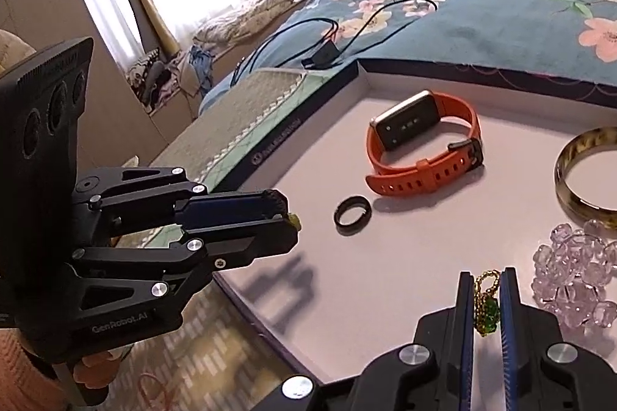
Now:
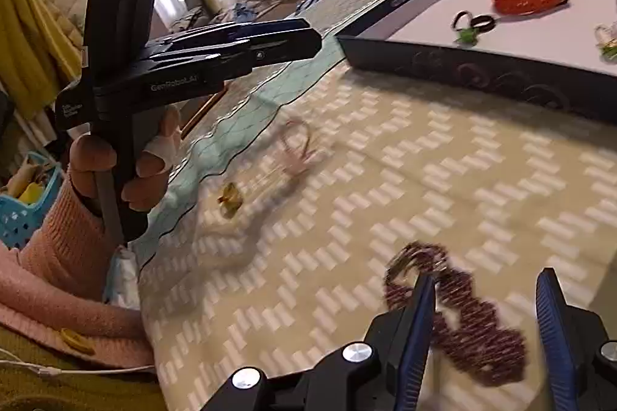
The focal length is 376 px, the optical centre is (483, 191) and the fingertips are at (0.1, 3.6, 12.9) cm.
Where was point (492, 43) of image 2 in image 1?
[354, 268]
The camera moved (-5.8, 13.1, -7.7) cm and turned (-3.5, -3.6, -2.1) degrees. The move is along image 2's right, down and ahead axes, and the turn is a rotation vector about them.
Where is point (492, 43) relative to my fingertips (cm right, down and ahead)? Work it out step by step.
Match in image 1: (354, 268)
Lens distortion: small
Corrected for the turn = (354, 268) rotated by (3.5, 3.6, 2.1) degrees = (379, 239)
Parallax in y = 239 - 43 = 196 px
Pixels from centre = 239 - 191 = 48 px
Depth = (focal length * move down - pixels from centre * move ahead) / parallax = (376 * 13.1 - 48 * (-7.7)) / 196 = (4925.6 - (-369.6)) / 196 = 5295.2 / 196 = 27.0 cm
Right of the camera: about 0.7 cm
Down from the camera: about -11.2 cm
From the fingertips = (right, down, depth) - fingertips = (0.7, -11.2, 27.0) - (0.1, 3.6, 12.9) = (0.6, -14.8, 14.1) cm
Between the fingers? no
